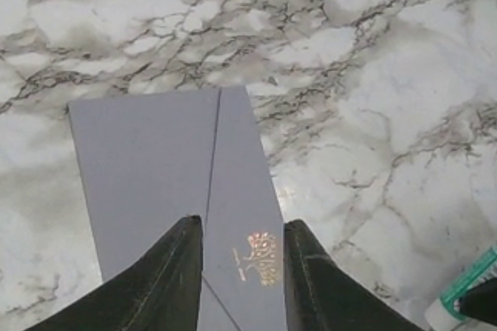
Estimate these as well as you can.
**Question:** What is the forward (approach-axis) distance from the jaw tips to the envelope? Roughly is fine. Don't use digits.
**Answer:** fourteen centimetres

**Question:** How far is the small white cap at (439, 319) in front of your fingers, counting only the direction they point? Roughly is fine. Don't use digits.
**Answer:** seven centimetres

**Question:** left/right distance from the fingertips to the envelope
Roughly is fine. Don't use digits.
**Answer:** five centimetres left

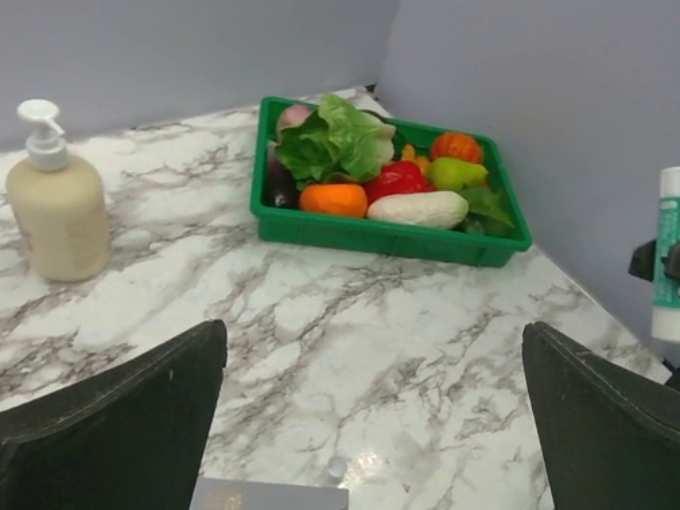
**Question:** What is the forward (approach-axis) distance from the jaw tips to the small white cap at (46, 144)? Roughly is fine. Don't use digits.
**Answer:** twenty-nine centimetres

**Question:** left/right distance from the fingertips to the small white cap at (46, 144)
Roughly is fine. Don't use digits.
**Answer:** twenty-nine centimetres left

